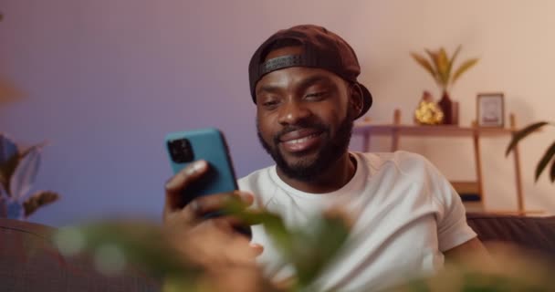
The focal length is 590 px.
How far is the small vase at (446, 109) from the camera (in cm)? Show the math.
Opposite edges: (443, 90), (450, 124)
Physical span ≈ 20.8 cm
Span in pixels = sqrt((450 - 443)^2 + (124 - 90)^2) = 35 px
Distance from the camera = focal length * physical span / span in pixels = 590 * 20.8 / 35 = 350.6 cm
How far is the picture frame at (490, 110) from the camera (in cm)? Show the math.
Opposite edges: (490, 92), (490, 127)
Physical span ≈ 21.3 cm
Span in pixels = 127 - 92 = 35 px
Distance from the camera = focal length * physical span / span in pixels = 590 * 21.3 / 35 = 359.1 cm
